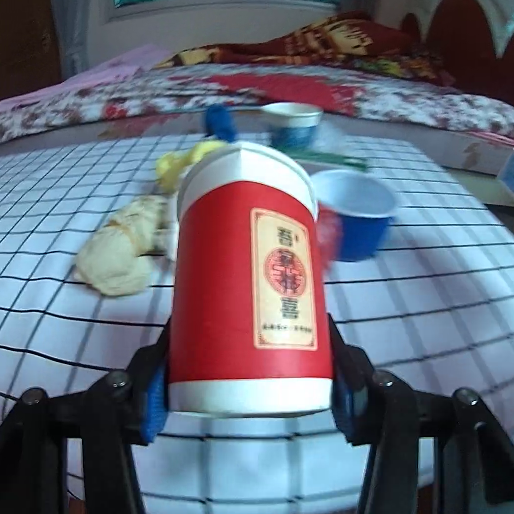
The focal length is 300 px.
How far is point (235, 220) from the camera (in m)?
0.08
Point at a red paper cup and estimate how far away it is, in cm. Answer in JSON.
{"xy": [248, 282], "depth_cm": 6.9}
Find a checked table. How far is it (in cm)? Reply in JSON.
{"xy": [11, 282], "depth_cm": 22.0}
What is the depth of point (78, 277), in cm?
22.9
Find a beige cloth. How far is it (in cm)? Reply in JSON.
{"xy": [123, 248], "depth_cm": 22.4}
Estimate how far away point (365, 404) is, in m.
0.06
